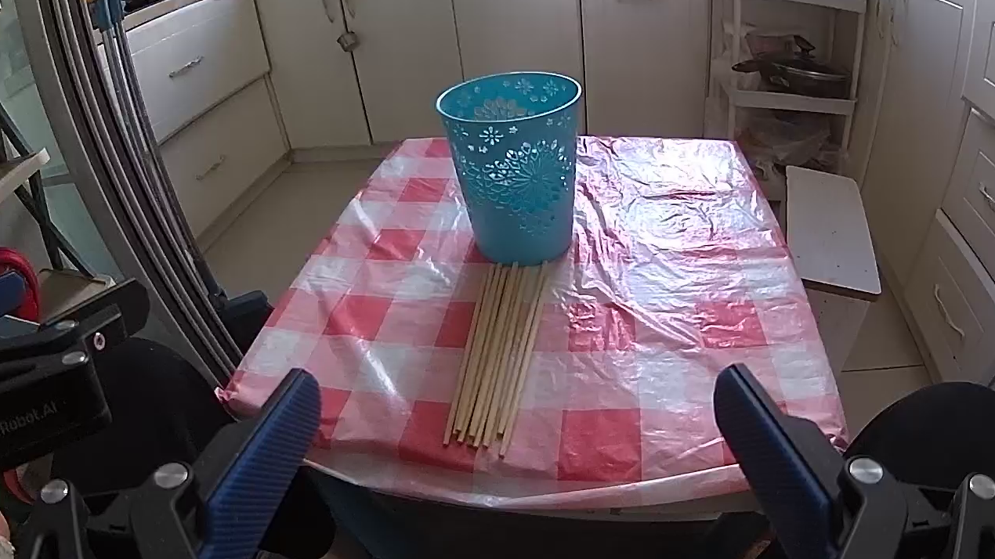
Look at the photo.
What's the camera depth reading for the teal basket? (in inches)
14.5 inches.
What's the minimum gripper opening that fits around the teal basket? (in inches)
That'd be about 4.2 inches.
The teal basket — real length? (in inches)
That's around 7.5 inches.
